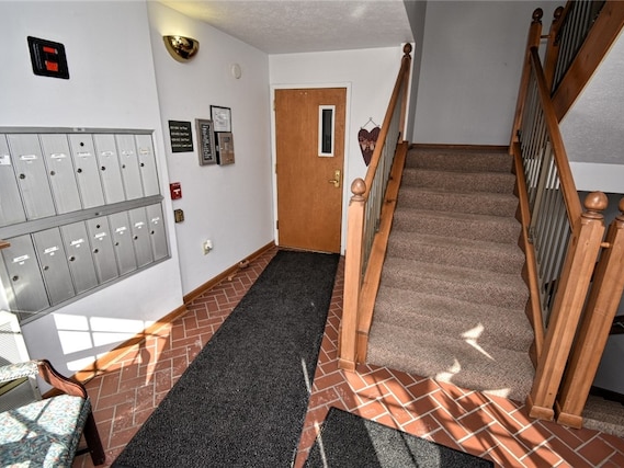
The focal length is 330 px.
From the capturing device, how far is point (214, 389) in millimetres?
2173

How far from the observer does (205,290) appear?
3.44 meters

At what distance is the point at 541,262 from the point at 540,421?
1038 mm

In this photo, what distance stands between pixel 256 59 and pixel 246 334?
3036 mm

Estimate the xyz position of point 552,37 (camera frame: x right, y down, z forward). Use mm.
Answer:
(2143, -1750, 2836)

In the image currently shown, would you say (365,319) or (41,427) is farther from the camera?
(365,319)

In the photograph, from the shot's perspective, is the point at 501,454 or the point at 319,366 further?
the point at 319,366

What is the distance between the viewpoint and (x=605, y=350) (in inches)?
125

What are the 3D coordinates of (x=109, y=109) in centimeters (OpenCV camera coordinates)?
(-132, -81, 217)

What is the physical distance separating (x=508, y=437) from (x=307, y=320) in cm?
165

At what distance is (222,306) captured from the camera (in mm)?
3184

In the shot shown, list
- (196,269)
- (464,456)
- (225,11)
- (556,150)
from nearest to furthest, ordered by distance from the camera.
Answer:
(464,456) < (556,150) < (225,11) < (196,269)

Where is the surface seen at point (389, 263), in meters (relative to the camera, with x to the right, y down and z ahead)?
(0.67, 0.25, 2.76)

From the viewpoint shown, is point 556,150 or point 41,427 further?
point 556,150

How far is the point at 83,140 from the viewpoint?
6.76 feet

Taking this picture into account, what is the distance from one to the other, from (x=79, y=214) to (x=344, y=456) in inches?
83.7

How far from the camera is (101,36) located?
206 centimetres

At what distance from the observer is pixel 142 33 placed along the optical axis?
230cm

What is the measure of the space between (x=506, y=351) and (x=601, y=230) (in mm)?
1084

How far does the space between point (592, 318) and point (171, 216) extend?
2.94 metres

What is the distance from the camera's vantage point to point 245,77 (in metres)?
3.62

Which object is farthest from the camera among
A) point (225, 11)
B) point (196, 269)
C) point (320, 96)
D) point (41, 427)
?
point (320, 96)

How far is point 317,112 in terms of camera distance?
401 centimetres
